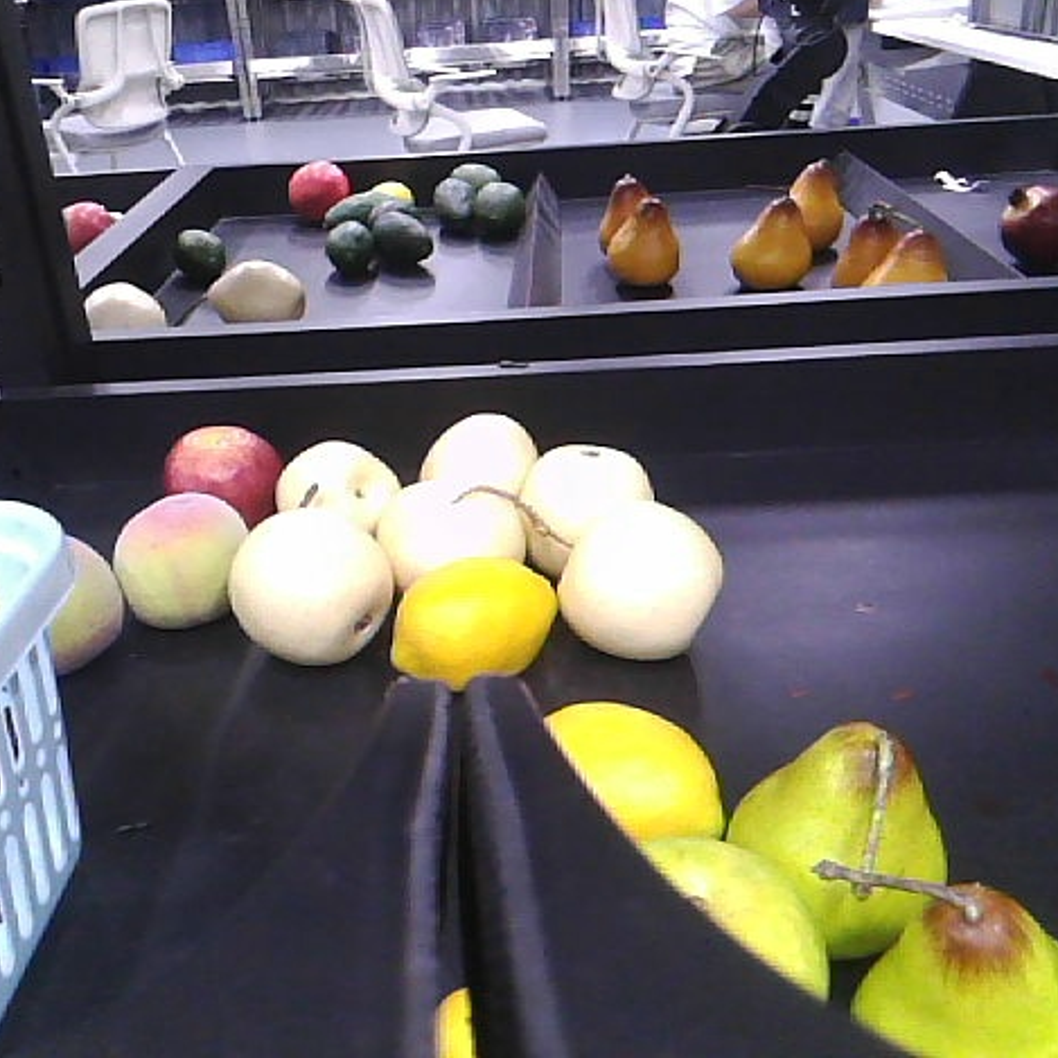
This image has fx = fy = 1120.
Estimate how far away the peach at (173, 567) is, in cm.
64.0
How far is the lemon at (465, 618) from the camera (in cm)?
56.8
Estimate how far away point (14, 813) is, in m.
0.404
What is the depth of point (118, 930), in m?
0.450
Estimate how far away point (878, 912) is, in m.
0.383
